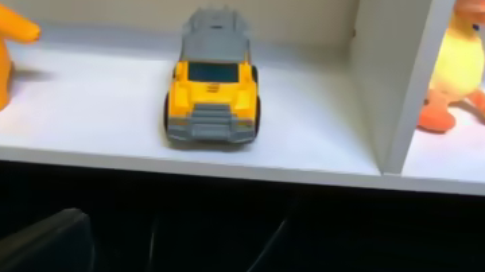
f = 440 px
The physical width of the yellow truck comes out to 53 millimetres.
